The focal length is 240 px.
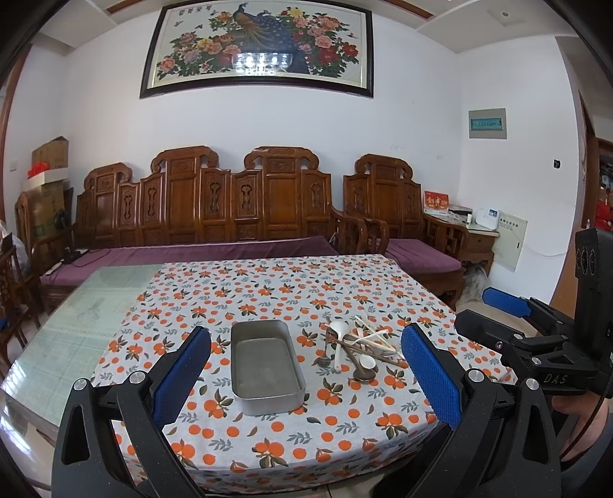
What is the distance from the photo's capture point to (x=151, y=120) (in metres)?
1.243

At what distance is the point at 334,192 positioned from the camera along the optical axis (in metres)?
1.723

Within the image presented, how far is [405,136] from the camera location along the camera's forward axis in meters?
1.662

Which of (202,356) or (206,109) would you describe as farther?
(206,109)

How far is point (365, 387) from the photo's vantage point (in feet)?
1.307

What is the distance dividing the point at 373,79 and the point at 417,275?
155.3 cm

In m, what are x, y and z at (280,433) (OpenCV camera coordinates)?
(-0.041, 0.278, 0.304)

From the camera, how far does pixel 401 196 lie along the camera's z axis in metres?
1.745

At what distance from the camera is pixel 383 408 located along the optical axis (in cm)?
34.9

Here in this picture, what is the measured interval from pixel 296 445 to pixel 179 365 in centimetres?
31.9

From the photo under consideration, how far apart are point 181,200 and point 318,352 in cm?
144.1

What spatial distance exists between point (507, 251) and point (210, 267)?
2.107 m

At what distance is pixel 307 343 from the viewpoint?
0.523 metres

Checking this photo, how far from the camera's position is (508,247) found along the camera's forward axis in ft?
4.605

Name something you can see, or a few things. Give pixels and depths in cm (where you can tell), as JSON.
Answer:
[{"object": "orange-print tablecloth", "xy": [268, 284], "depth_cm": 78.3}, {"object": "bare glass tabletop", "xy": [88, 307]}, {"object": "carved wooden sofa", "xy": [199, 215], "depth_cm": 147.9}, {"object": "armchair", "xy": [402, 222], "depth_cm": 176.9}, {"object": "empty metal tray", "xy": [238, 368]}]

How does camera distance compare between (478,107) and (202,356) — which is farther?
(478,107)

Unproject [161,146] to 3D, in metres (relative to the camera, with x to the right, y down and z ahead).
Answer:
(-1.061, -0.840, 1.340)

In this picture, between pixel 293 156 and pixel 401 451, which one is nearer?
pixel 401 451
